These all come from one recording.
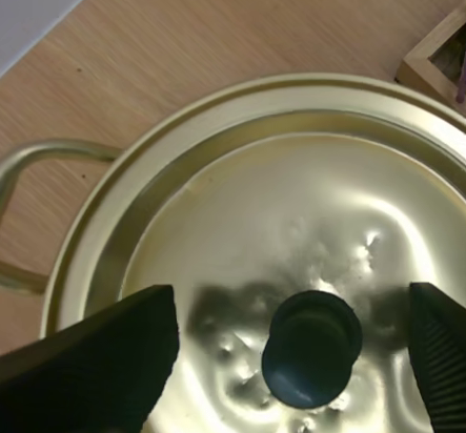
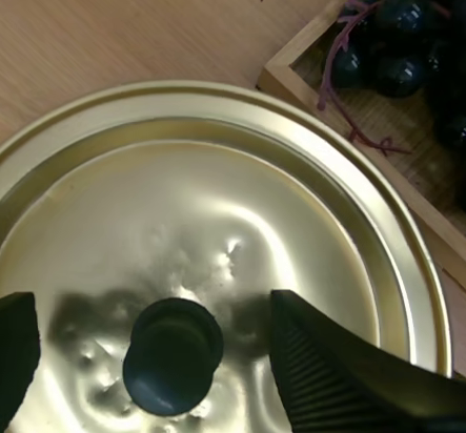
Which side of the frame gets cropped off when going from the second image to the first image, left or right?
right
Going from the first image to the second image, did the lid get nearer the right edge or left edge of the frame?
left edge
